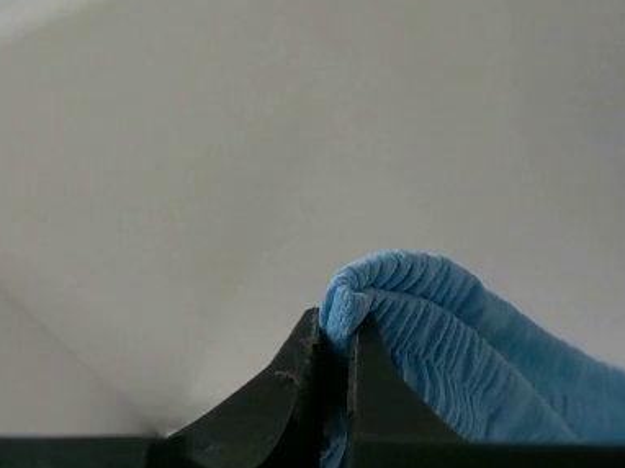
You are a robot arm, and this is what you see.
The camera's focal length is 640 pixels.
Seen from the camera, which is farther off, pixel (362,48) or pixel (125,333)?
pixel (125,333)
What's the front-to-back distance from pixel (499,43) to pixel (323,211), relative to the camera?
about 14.9 cm
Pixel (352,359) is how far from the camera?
about 11.1 cm
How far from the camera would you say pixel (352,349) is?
about 11.6 cm
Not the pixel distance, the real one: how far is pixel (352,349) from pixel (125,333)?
about 71.9 cm
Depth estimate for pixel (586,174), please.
about 41.1 cm
